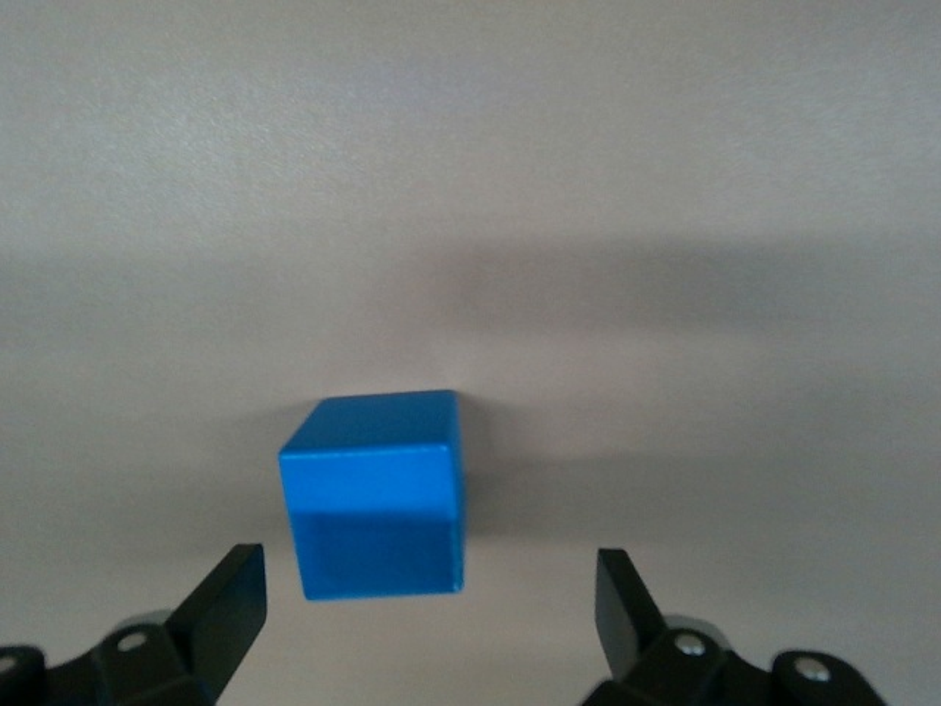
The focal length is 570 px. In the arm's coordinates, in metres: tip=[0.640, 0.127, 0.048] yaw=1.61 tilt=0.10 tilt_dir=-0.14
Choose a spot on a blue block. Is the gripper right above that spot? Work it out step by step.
Blue block: at (378, 493)
Spot straight below the gripper: (437, 556)
Gap right in the picture: about -0.016 m
Gap up in the picture: about 0.021 m
Picture right, in the arm's axes = (cos(yaw), sin(yaw)) = (cos(1.61), sin(1.61)) = (-0.039, 0.999)
Picture up, in the arm's axes = (-sin(yaw), cos(yaw)) = (-0.999, -0.039)
Move = gap right * picture right + gap up * picture up = -0.016 * (-0.039, 0.999) + 0.021 * (-0.999, -0.039) = (-0.020, -0.017) m
Target = tip + move = (0.640, 0.127) + (-0.020, -0.017) = (0.620, 0.110) m
Distance to move = sqrt((-0.020)^2 + (-0.017)^2) = 0.026 m
Lined up (within 0.02 m)? 0.026 >= 0.02, so no
